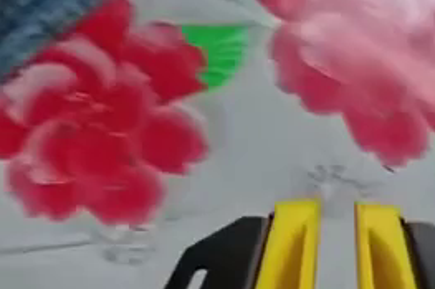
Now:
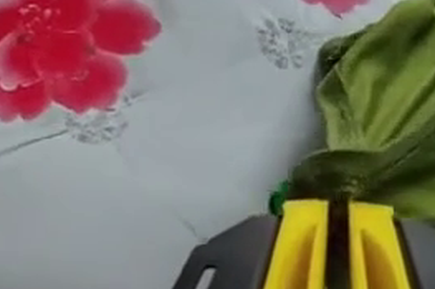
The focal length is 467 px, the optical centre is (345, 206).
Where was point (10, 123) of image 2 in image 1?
[36, 219]
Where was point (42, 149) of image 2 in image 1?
[63, 257]
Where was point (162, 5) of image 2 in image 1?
[214, 126]
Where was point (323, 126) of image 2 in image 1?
hidden
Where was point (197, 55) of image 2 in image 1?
[240, 189]
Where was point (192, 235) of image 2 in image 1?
out of view
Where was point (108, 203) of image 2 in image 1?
out of view
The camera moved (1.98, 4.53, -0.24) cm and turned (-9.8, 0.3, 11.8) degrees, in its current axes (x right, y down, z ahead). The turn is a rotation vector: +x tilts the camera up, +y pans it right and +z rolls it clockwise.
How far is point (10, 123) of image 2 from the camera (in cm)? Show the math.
In image 1: (36, 219)
Lens distortion: too large to triangulate
Depth ~ 19.6 cm
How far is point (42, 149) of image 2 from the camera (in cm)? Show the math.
In image 1: (63, 257)
Lens distortion: too large to triangulate
Depth ~ 20.2 cm
